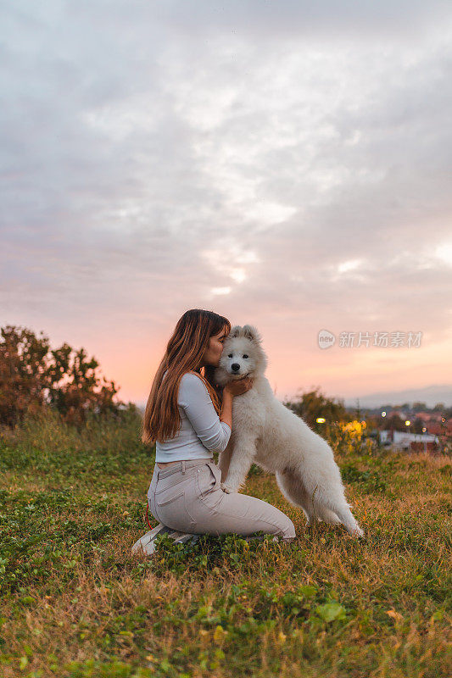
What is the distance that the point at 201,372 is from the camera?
4.25m

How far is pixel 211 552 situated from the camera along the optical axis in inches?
153

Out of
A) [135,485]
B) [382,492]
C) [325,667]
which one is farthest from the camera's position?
[135,485]

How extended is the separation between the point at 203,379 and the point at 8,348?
952 centimetres

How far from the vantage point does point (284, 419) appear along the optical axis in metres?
4.29

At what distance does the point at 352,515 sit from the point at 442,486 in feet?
8.42

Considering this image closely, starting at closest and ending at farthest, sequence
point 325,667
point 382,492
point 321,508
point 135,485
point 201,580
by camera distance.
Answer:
point 325,667, point 201,580, point 321,508, point 382,492, point 135,485

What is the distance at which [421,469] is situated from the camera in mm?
7488

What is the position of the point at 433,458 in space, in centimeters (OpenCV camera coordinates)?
(327, 187, 843)

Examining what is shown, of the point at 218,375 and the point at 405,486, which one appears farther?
the point at 405,486

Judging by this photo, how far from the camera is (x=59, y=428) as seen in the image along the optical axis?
417 inches

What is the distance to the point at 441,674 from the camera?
2518 mm

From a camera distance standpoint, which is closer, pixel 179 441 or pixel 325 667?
pixel 325 667

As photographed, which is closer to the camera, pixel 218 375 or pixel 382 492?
pixel 218 375

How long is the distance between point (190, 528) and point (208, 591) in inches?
28.4

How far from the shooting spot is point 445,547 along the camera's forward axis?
4.07 m

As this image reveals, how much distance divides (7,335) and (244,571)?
10.3m

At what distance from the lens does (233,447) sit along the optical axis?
168 inches

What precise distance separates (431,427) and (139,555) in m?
7.08

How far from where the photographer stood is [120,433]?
410 inches

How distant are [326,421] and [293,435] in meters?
5.94

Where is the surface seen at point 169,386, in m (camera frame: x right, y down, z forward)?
(-0.40, 0.33, 3.75)

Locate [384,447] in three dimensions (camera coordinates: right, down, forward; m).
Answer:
(2.71, 1.86, 9.17)
